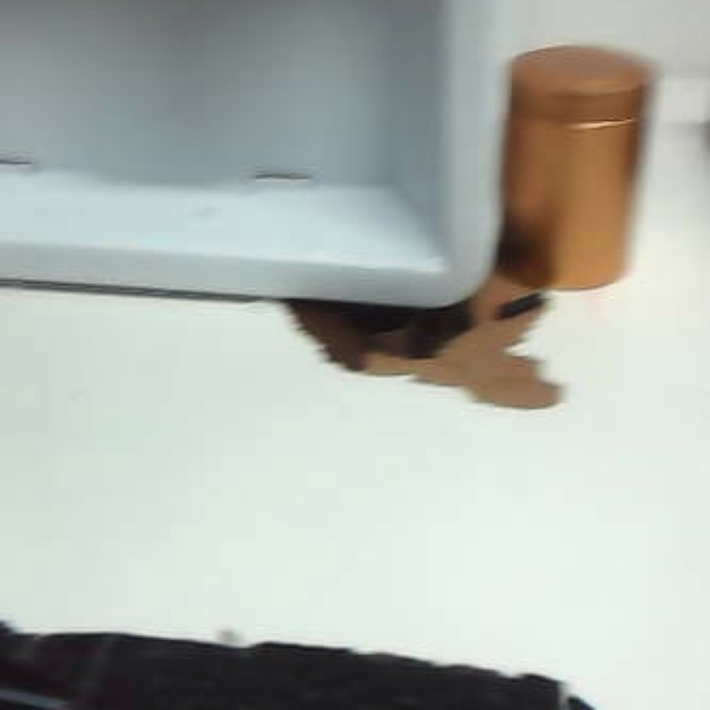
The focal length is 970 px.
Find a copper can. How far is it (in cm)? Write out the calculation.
Pixel: (572, 160)
Edges: (562, 289), (583, 47)
Apparent size = sqrt((583 - 562)^2 + (289 - 47)^2) = 243 px
Actual size: about 7.2 cm
Depth = focal length * actual size / apparent size = 970 * 7.2 / 243 = 28.7 cm
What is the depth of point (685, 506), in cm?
23.8
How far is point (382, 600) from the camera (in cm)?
21.5
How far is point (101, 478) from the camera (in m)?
0.25
